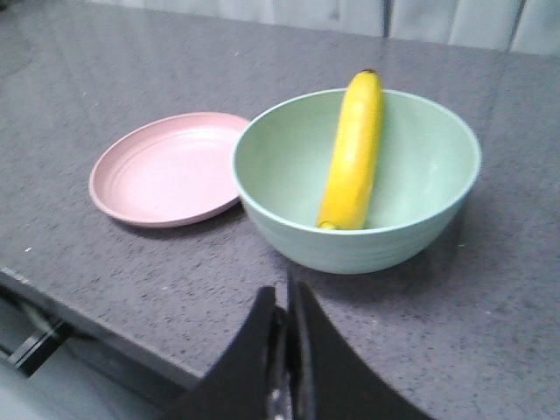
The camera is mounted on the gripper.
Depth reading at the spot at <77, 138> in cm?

59.1 cm

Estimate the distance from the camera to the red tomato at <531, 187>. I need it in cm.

I can't tell, because I don't see any red tomato.

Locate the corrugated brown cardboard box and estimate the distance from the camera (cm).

The camera can't see the corrugated brown cardboard box from here.

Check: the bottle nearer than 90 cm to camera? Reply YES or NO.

I can't find the bottle in this picture.

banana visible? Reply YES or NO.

YES

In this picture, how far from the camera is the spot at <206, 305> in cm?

36.5 cm

